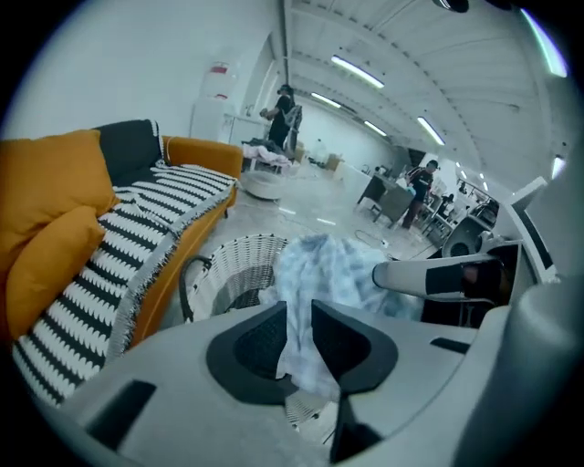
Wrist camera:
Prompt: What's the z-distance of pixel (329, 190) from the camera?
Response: 2733 mm

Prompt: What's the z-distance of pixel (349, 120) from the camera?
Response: 4103 mm

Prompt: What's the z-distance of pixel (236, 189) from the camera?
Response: 790 mm

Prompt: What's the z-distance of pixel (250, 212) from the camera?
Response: 1190 mm

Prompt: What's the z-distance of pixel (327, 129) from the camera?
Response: 4338 mm

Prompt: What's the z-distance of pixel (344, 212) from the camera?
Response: 2019 mm

